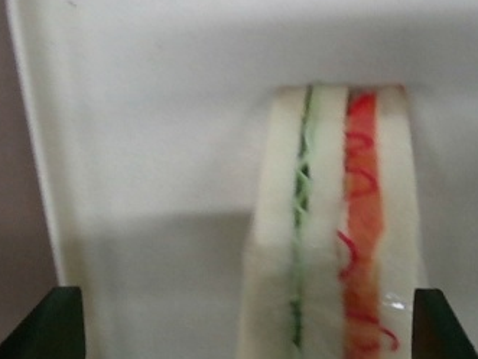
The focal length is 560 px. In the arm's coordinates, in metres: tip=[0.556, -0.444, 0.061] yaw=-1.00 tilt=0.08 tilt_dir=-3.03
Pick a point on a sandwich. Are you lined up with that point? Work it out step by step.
Sandwich: at (334, 255)
Spot straight below the gripper: (253, 289)
Gap right in the image ≈ 0.024 m
Gap up in the image ≈ 0.010 m
Image right, in the arm's axes = (cos(yaw), sin(yaw)) = (cos(-1.00), sin(-1.00)) = (0.540, -0.841)
Image up, in the arm's axes = (-sin(yaw), cos(yaw)) = (0.841, 0.540)
Move = gap right × image right + gap up × image up = 0.024 × (0.540, -0.841) + 0.010 × (0.841, 0.540) = (0.021, -0.015) m
Goal = tip + move = (0.556, -0.444) + (0.021, -0.015) = (0.577, -0.459) m
Length of the move = √(0.021² + (-0.015)²) = 0.026 m
Lined up (within 0.02 m)? 0.026 ≥ 0.02, so no
